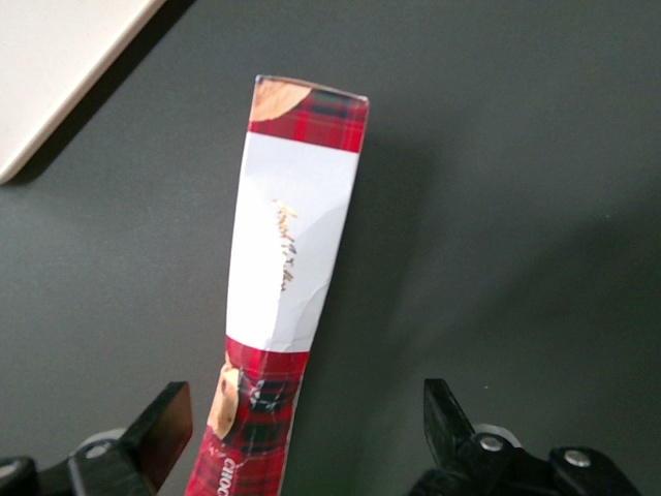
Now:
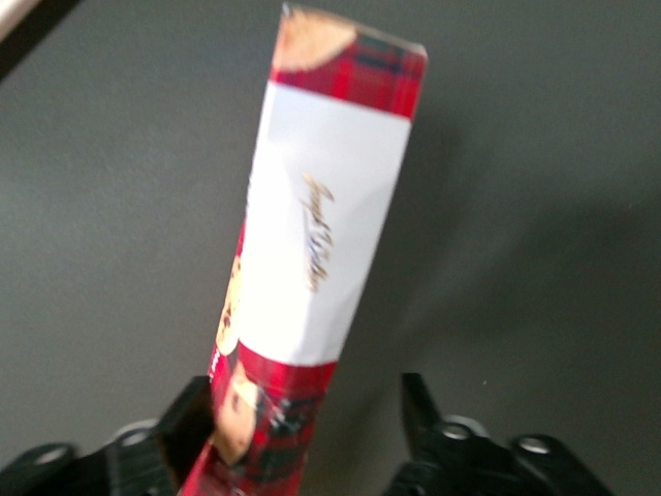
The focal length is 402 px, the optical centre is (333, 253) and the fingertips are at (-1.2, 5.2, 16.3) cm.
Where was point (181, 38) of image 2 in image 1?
[204, 99]
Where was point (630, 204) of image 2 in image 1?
[608, 214]
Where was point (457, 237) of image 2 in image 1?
[446, 253]
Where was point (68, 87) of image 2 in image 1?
[117, 145]
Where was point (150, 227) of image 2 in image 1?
[182, 256]
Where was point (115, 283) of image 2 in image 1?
[154, 304]
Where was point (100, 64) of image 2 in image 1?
[141, 125]
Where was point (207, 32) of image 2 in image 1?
[224, 93]
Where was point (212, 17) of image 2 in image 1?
[228, 81]
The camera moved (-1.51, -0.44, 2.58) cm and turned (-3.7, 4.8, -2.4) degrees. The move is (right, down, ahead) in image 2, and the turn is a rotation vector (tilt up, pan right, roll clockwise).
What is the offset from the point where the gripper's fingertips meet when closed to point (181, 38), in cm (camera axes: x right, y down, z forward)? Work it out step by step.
Same point in image 1: (204, 99)
Lens distortion: small
With the camera's turn undone = (204, 99) rotated by (3.7, -4.8, 2.4) degrees = (169, 57)
Disparity in y = 57 - 38 = 19 px
Pixels from centre = 57 - 253 = -196 px
Depth = (focal length * move down - pixels from centre * move ahead) / disparity = (402 * (-0.44) - (-196) * 2.58) / 19 = (-176.88 - (-505.68)) / 19 = 328.8 / 19 = 17.3 cm
Right of the camera = (x - centre x) * depth / focal length = (181 - 333) * 17.3 / 402 = -6.5 cm
Down from the camera = (y - centre y) * depth / focal length = (38 - 253) * 17.3 / 402 = -9.3 cm
From the fingertips = (right, down, depth) - fingertips = (-6.5, -9.3, 17.3) - (-1.2, 5.2, 16.3) = (-5.3, -14.5, 1.0) cm
Between the fingers? no
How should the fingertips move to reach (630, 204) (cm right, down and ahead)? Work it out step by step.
Same point in image 1: (608, 214)
Lens distortion: small
With the camera's turn undone = (608, 214) rotated by (3.7, -4.8, 2.4) degrees = (565, 201)
Disparity in x = 565 - 630 = -65 px
Pixels from centre = 565 - 333 = 232 px
Depth = (focal length * move right - pixels from centre * move ahead) / disparity = (402 * (-1.51) - 232 * 2.58) / (-65) = (-607.02 - 598.56) / (-65) = -1205.58 / (-65) = 18.5 cm
Right of the camera ≈ 13.8 cm
Down from the camera ≈ -2.3 cm
From the fingertips = (right, down, depth) - fingertips = (13.8, -2.3, 18.5) - (-1.2, 5.2, 16.3) = (15.0, -7.5, 2.2) cm
Between the fingers? no
